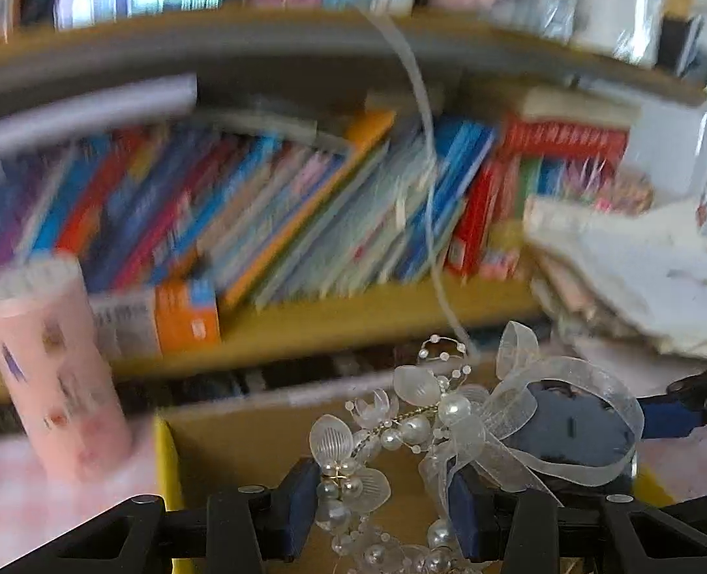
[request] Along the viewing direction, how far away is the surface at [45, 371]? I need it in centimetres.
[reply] 27.9 centimetres
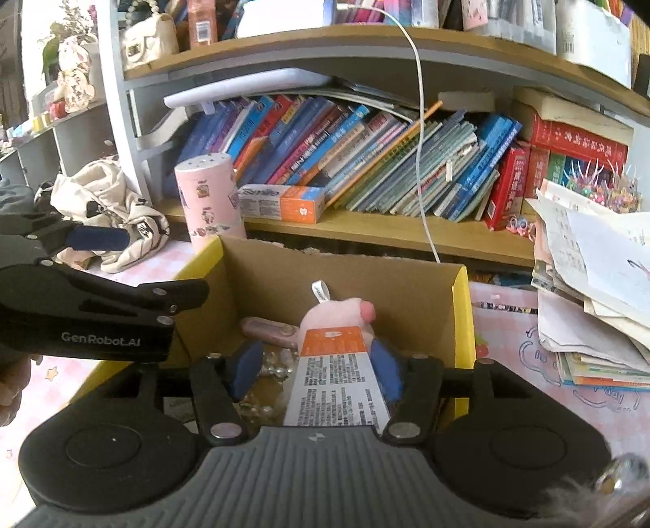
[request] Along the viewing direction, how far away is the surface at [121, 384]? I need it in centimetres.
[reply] 6.9 centimetres
